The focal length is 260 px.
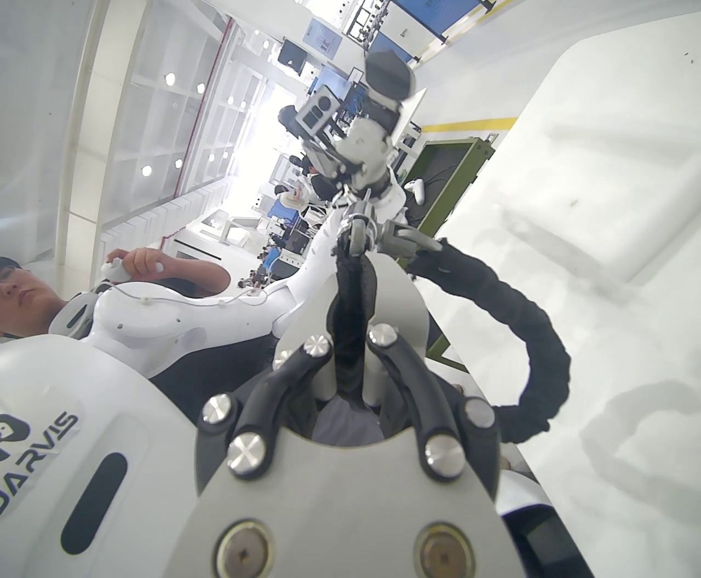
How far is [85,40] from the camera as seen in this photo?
2.844 m

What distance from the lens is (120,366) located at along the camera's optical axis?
0.254 m

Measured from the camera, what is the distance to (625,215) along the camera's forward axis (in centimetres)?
27.8

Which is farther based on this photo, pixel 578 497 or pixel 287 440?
pixel 578 497

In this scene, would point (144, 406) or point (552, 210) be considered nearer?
point (144, 406)

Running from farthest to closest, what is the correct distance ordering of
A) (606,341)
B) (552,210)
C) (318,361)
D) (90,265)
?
1. (90,265)
2. (552,210)
3. (606,341)
4. (318,361)

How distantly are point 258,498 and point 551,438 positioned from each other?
1.177 feet

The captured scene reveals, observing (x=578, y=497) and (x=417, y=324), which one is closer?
(x=417, y=324)

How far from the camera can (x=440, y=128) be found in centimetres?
286.7

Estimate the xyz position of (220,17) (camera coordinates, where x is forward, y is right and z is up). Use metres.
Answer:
(4.655, -2.482, 5.080)

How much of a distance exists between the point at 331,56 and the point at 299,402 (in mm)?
6548

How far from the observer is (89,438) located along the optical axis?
180mm

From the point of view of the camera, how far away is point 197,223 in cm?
601.1

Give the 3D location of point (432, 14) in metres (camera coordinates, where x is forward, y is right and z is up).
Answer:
(3.567, 1.217, 3.889)

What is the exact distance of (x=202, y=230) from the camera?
19.827ft

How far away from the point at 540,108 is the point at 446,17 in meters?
4.671

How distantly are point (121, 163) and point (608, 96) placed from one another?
19.351 ft

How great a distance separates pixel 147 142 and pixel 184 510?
6.120 m

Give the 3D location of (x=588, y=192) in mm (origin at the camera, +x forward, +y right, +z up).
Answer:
(330, 317, 116)

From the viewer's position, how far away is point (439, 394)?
6.9 cm

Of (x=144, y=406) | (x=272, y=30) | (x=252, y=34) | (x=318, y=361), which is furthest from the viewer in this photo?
(x=252, y=34)

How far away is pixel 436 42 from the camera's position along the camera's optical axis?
13.457ft

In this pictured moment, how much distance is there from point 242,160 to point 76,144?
3.196 m
